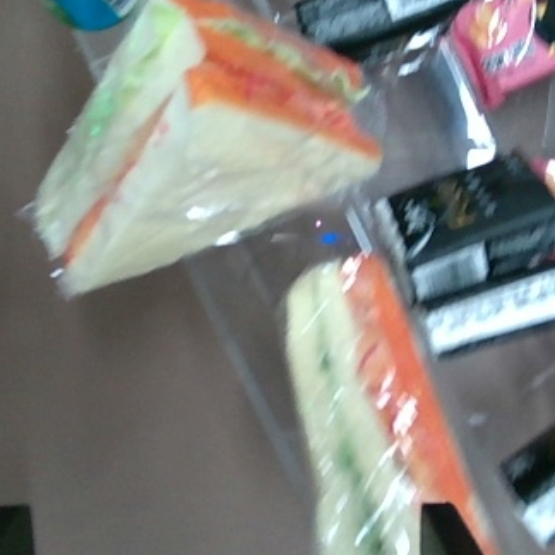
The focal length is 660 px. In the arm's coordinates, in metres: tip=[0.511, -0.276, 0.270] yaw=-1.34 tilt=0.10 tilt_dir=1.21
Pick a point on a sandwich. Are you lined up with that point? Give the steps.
Sandwich: pixel (379, 471)
Going straight down, the gripper lands at: (296, 332)
Gap right in the picture ≈ 0.038 m
Gap up in the picture ≈ -0.013 m
Picture right, in the arm's axes = (cos(yaw), sin(yaw)) = (cos(-1.34), sin(-1.34)) = (0.229, -0.973)
Picture up, in the arm's axes = (-sin(yaw), cos(yaw)) = (0.973, 0.229)
Move = gap right × picture right + gap up × picture up = 0.038 × (0.229, -0.973) + (-0.013) × (0.973, 0.229) = (-0.004, -0.040) m
Target = tip + move = (0.511, -0.276) + (-0.004, -0.040) = (0.507, -0.316) m
Length of the move = √((-0.004)² + (-0.040)²) = 0.040 m
Lined up (within 0.02 m)? 0.040 ≥ 0.02, so no
